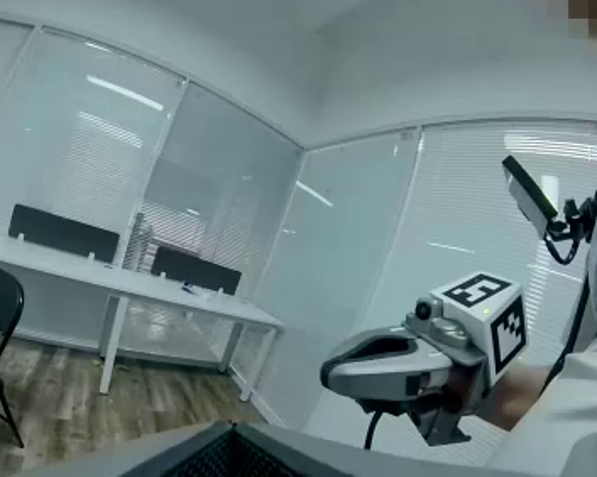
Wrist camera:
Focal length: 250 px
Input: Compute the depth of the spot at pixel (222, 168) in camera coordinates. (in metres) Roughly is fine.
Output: 2.14 m
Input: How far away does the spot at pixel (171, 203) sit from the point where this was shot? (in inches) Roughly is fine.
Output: 74 in
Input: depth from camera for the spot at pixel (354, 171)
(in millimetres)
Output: 2132 mm
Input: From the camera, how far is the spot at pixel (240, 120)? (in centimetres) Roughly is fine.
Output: 225 cm
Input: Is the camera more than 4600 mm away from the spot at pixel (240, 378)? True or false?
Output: False
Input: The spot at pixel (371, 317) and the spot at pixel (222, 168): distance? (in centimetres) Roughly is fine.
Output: 164 cm
